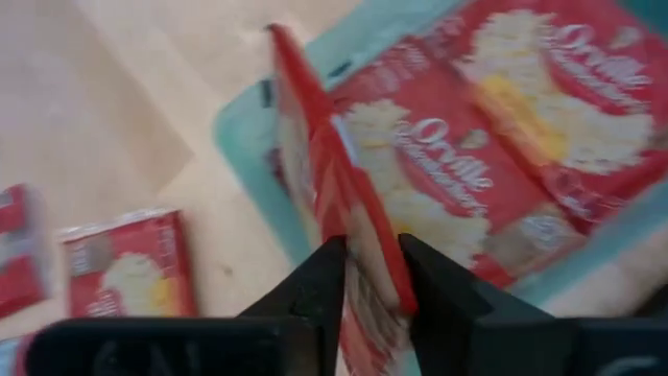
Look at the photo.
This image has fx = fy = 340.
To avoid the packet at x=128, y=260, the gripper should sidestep right.
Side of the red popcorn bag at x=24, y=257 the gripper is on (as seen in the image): right
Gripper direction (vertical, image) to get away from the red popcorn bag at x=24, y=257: up.
